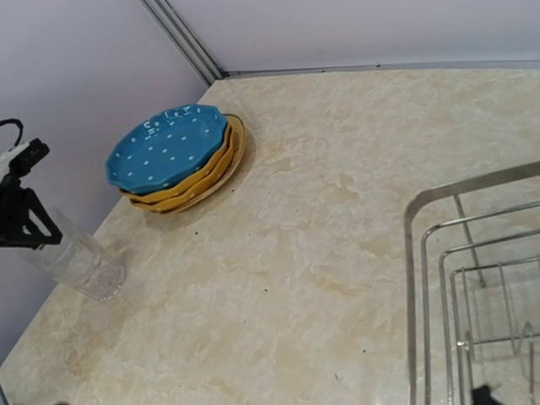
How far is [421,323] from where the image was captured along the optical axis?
345 mm

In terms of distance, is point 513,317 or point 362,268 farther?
point 362,268

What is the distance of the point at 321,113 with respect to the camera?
0.606 m

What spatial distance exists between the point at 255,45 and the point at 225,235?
397mm

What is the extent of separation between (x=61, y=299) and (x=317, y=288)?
0.476 meters

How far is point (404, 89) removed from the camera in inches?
21.36

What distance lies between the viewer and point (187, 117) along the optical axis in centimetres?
68.3

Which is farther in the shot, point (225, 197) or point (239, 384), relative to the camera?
point (225, 197)

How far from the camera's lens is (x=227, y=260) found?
1.708 feet

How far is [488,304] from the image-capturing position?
32.3 centimetres

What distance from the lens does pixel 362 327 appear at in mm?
373

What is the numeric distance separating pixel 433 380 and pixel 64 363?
50.3cm

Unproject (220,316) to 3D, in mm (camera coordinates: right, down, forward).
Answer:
(-50, 127, 469)

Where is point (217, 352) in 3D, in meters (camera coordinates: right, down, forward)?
(-0.051, 0.158, 0.441)

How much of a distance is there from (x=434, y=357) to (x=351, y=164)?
10.09 inches

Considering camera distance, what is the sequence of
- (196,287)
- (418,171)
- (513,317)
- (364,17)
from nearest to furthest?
(513,317) → (418,171) → (196,287) → (364,17)

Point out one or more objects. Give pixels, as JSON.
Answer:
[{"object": "glass", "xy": [78, 257]}]

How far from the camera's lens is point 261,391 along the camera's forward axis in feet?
1.263
